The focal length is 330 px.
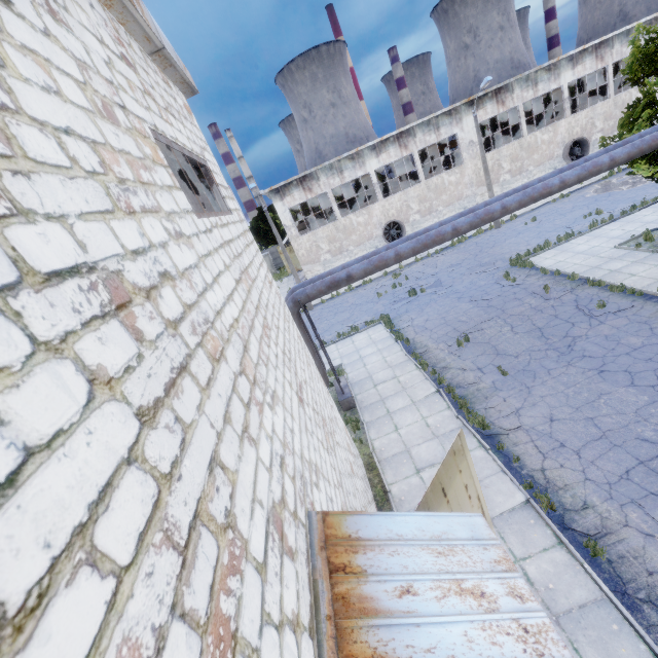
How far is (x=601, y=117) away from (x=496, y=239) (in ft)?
57.3

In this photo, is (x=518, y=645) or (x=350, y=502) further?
(x=350, y=502)

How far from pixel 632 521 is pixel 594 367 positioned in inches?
206

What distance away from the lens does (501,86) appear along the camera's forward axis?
90.8ft

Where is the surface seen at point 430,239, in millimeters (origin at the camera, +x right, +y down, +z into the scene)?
(3593, -3192, 11672)

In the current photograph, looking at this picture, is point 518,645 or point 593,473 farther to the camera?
point 593,473

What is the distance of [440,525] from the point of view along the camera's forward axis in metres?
3.41

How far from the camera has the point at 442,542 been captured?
323 cm

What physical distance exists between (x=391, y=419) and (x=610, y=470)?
6.15 m

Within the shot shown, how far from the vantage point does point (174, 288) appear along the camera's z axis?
2.52 meters

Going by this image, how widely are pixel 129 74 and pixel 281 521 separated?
4.96m

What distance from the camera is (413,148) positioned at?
1121 inches

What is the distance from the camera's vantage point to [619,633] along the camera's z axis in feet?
17.9

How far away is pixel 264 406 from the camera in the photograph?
342cm

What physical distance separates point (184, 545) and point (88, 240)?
1600 mm

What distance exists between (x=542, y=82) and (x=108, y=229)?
38.3 meters

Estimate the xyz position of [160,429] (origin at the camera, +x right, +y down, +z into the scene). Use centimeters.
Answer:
(-85, 51, 167)

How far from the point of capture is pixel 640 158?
13.8 m

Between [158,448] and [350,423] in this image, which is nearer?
[158,448]

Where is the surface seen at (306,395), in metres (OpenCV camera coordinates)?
(-0.41, 1.23, 6.09)

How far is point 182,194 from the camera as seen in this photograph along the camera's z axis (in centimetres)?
379

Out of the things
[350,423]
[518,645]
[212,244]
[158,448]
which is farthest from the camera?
[350,423]

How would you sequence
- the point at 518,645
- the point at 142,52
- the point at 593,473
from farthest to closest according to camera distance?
1. the point at 593,473
2. the point at 142,52
3. the point at 518,645
